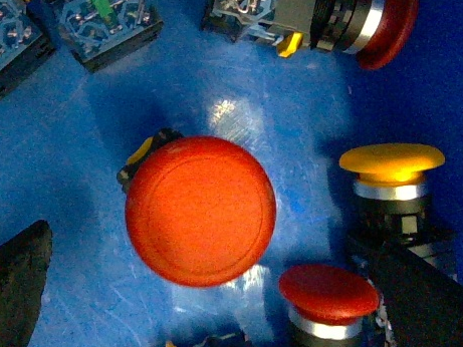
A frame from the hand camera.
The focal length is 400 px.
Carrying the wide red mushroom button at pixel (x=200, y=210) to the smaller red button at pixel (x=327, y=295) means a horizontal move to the right in the frame.
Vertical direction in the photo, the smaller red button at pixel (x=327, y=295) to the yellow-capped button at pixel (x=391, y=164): up.
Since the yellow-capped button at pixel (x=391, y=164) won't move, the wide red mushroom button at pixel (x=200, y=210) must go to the right in the image to meet it.
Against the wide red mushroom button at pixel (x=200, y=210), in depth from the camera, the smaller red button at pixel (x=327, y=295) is farther.
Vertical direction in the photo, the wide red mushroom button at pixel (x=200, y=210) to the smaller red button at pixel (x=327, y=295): down.
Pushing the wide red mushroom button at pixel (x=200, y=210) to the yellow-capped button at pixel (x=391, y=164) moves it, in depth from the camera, farther
